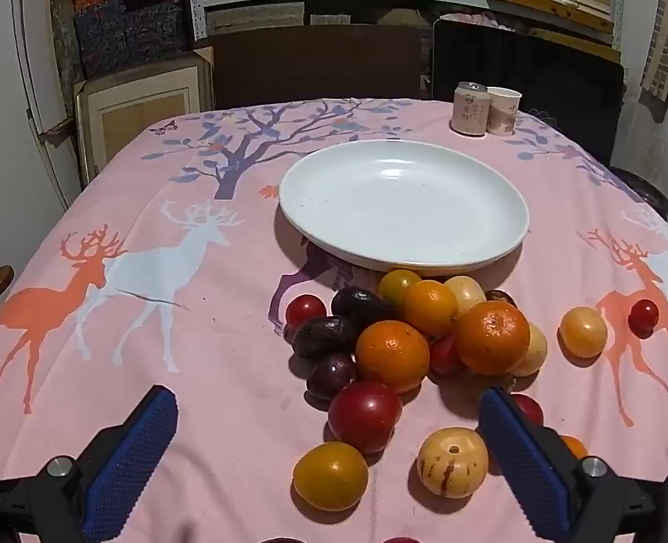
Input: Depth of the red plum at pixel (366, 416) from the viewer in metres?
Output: roughly 0.180 m
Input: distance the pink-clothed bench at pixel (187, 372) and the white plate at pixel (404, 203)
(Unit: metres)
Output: roughly 0.279 m
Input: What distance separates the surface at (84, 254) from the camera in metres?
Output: roughly 0.331 m
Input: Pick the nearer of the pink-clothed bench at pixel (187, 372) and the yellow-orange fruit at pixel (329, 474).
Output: the yellow-orange fruit
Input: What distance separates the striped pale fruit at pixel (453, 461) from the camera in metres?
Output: roughly 0.159 m
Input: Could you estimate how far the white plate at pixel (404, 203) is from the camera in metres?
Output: roughly 0.394 m
